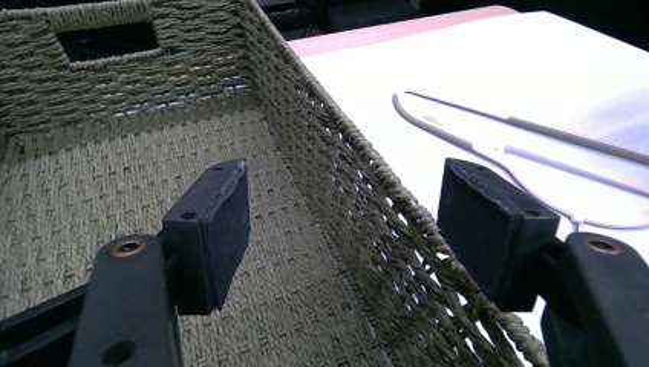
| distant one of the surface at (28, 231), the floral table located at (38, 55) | no floral table in view |
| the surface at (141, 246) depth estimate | 2.8 inches |
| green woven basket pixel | (360, 199) |
